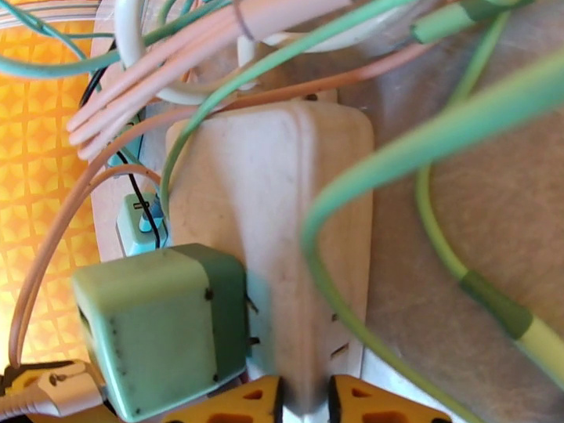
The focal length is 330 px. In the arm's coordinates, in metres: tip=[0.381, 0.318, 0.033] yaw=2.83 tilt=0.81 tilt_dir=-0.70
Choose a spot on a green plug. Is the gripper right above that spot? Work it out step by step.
Green plug: at (155, 331)
Spot straight below the gripper: (314, 375)
Gap right in the image ≈ -0.015 m
Gap up in the image ≈ 0.025 m
Image right, in the arm's axes = (cos(yaw), sin(yaw)) = (cos(2.83), sin(2.83)) = (-0.952, 0.307)
Image up, in the arm's axes = (-sin(yaw), cos(yaw)) = (-0.307, -0.952)
Move = gap right × image right + gap up × image up = -0.015 × (-0.952, 0.307) + 0.025 × (-0.307, -0.952) = (0.007, -0.028) m
Target = tip + move = (0.381, 0.318) + (0.007, -0.028) = (0.388, 0.290) m
Length of the move = √(0.007² + (-0.028)²) = 0.029 m
Lined up (within 0.02 m)? 0.029 ≥ 0.02, so no
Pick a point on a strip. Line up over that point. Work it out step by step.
Strip: at (280, 190)
Spot straight below the gripper: (314, 375)
Gap right in the image ≈ -0.004 m
Gap up in the image ≈ 0.055 m
Image right, in the arm's axes = (cos(yaw), sin(yaw)) = (cos(2.83), sin(2.83)) = (-0.952, 0.307)
Image up, in the arm's axes = (-sin(yaw), cos(yaw)) = (-0.307, -0.952)
Move = gap right × image right + gap up × image up = -0.004 × (-0.952, 0.307) + 0.055 × (-0.307, -0.952) = (-0.013, -0.054) m
Target = tip + move = (0.381, 0.318) + (-0.013, -0.054) = (0.368, 0.264) m
Length of the move = √((-0.013)² + (-0.054)²) = 0.056 m
Lined up already (within 0.02 m)? 0.056 ≥ 0.02, so no
